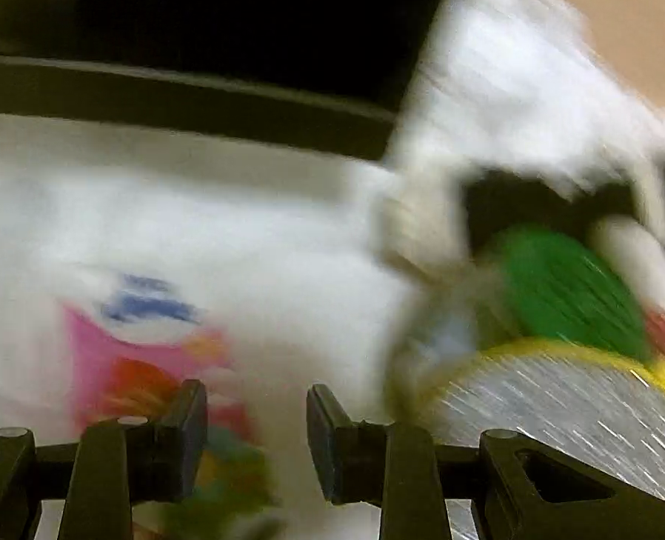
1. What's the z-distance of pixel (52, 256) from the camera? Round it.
Looks like 0.18 m.
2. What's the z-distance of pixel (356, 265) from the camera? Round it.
Looks like 0.26 m.
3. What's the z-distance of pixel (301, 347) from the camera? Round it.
Looks like 0.22 m.
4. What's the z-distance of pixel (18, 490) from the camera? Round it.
Looks like 0.07 m.
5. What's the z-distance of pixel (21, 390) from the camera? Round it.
Looks like 0.15 m.
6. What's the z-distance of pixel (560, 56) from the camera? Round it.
Looks like 0.27 m.
